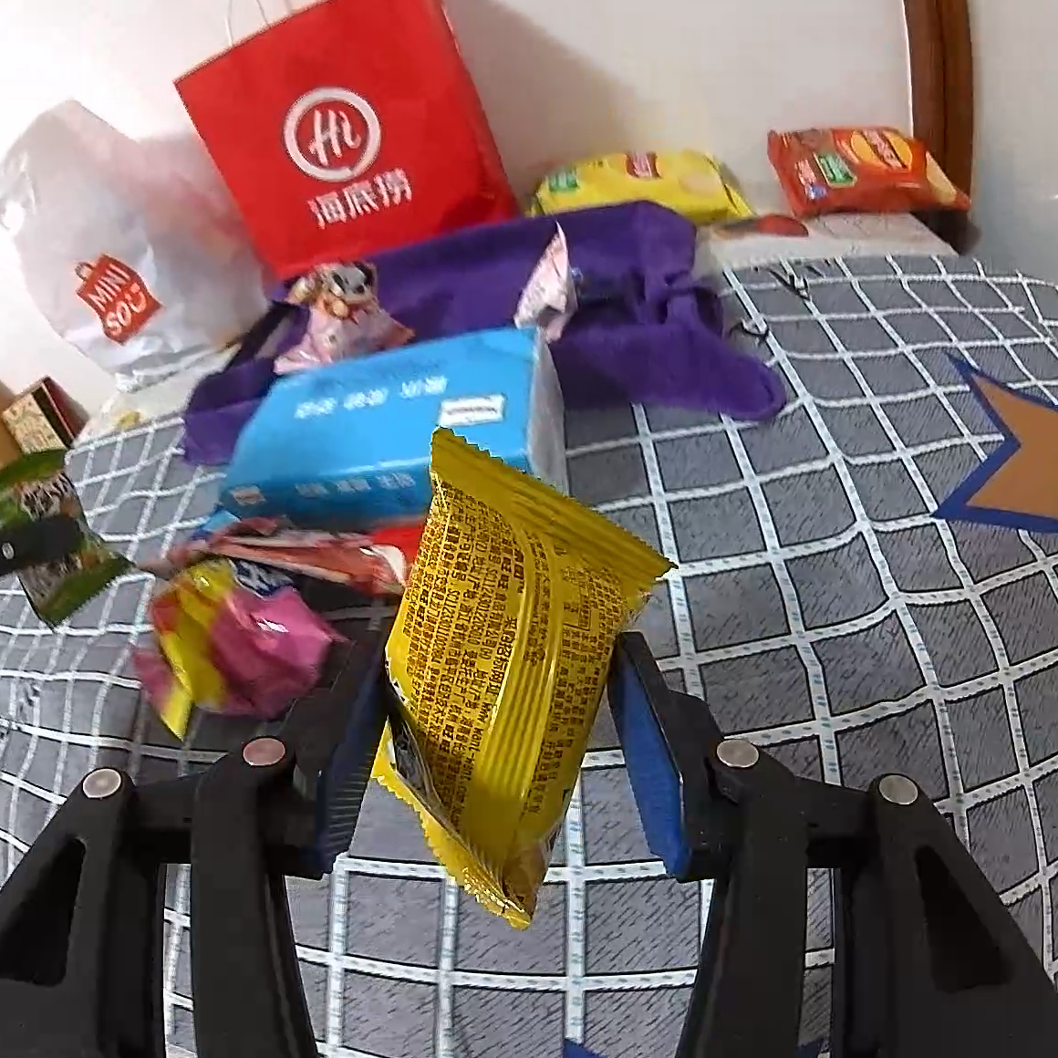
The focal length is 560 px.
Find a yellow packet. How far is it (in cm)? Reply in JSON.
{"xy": [523, 591], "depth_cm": 9.0}
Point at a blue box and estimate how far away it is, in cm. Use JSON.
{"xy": [335, 447], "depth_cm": 23.5}
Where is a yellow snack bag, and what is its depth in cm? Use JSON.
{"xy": [689, 183], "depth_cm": 40.3}
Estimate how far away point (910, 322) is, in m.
0.27
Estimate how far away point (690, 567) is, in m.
0.21
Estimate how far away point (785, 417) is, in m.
0.25
